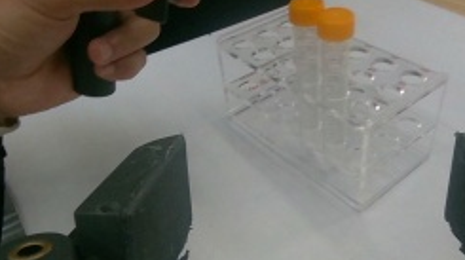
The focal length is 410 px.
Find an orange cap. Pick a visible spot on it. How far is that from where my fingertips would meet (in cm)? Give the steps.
Where the fingertips would meet: at (322, 190), depth ≈ 11.2 cm
Orange cap: at (336, 19), depth ≈ 22.1 cm
Forward = object depth - fingertip depth = 22.1 - 11.2 = 10.9 cm
Right of the fingertips ≈ 1.6 cm
Down from the fingertips ≈ -8.5 cm
Distance = √(forward² + right² + down²) = √(10.9² + 1.6² + (-8.5)²) = 13.9 cm
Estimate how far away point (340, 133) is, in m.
0.269
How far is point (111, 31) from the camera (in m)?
0.229
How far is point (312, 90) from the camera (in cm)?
26.9
